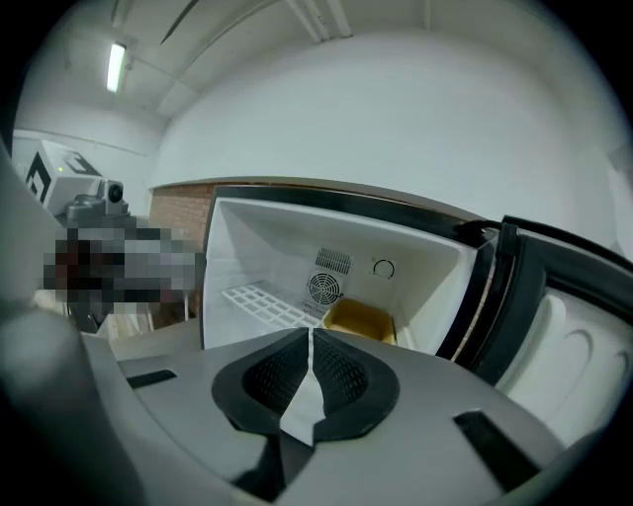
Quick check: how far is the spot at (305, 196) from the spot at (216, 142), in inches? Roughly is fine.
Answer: 55
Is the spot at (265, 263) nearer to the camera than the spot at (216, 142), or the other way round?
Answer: spot at (265, 263)
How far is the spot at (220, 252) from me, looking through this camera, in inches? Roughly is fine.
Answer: 11
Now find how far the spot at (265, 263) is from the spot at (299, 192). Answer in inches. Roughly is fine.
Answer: 11
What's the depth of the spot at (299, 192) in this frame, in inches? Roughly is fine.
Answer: 7
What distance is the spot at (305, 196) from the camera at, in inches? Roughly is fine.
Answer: 7
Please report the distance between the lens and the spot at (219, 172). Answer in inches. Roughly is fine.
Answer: 35
